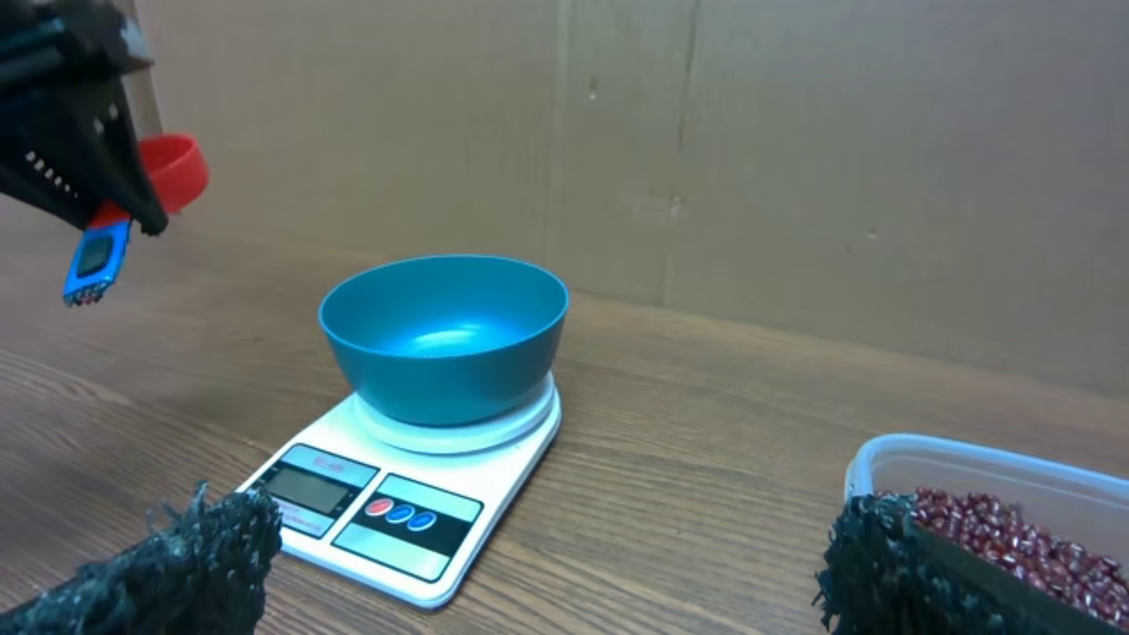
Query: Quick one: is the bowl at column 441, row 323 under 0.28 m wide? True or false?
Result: True
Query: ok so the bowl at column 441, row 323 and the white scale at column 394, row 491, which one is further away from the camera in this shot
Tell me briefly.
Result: The farther one is the bowl.
